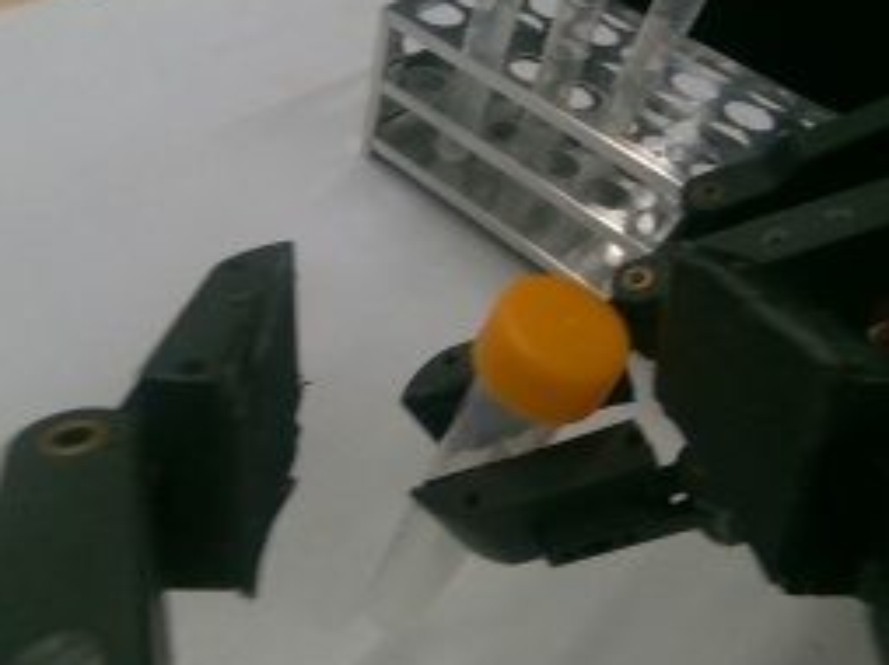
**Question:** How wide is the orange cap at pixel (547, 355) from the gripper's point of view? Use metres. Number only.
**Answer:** 0.020

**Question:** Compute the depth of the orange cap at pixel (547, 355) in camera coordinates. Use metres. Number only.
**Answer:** 0.104

